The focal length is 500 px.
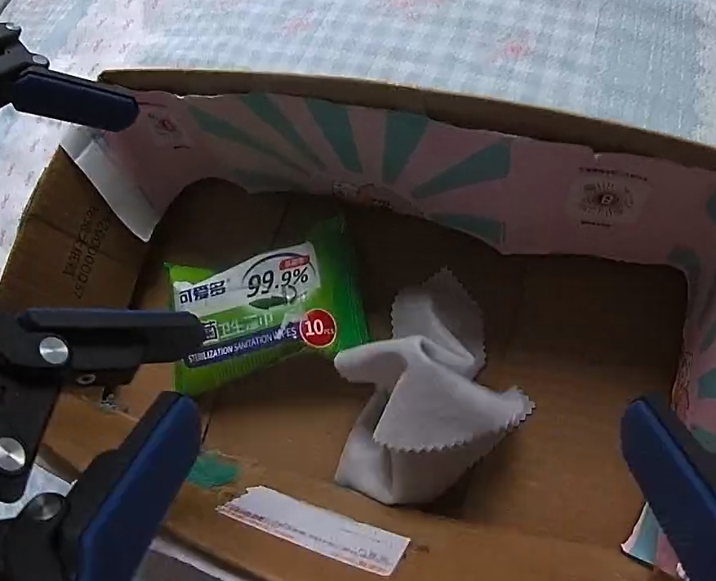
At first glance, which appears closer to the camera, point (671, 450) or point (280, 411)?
point (671, 450)

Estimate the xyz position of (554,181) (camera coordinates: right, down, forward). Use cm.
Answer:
(7.2, -4.0, 17.2)

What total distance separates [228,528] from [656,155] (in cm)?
19.2

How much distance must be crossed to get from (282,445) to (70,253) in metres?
0.151

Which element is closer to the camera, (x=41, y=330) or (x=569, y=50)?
(x=41, y=330)

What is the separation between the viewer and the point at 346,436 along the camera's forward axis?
0.235 metres

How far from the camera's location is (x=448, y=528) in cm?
18.9

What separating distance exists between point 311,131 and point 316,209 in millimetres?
64

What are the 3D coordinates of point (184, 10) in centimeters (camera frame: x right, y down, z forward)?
(-16.6, -25.3, 39.1)

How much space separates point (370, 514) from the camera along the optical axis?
0.627 ft

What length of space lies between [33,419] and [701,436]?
0.659 feet

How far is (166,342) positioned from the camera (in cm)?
13.0

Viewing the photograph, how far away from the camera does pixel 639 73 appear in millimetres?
246

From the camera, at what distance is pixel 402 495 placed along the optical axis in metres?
0.200

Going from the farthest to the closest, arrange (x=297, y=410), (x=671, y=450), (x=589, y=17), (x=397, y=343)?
1. (x=589, y=17)
2. (x=297, y=410)
3. (x=397, y=343)
4. (x=671, y=450)

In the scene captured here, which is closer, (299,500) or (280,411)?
(299,500)

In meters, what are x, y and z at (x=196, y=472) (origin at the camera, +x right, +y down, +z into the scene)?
(-0.069, 0.076, 0.194)

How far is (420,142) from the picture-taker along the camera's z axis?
187 millimetres

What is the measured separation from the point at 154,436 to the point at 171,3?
45.3cm

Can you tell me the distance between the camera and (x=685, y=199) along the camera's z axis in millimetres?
155

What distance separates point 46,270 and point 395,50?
25.0cm

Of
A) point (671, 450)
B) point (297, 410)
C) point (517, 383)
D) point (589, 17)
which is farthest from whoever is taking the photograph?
point (589, 17)

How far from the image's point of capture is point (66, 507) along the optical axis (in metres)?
0.075
